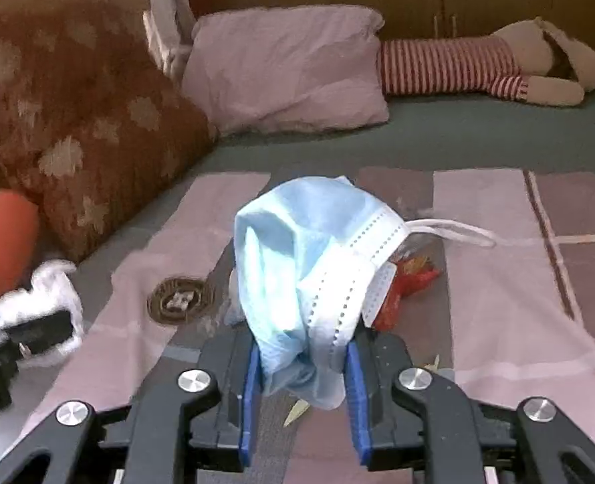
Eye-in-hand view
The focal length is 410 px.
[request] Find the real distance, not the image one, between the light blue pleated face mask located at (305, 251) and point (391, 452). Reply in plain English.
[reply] The light blue pleated face mask located at (305, 251) and point (391, 452) sit about 57mm from each other.
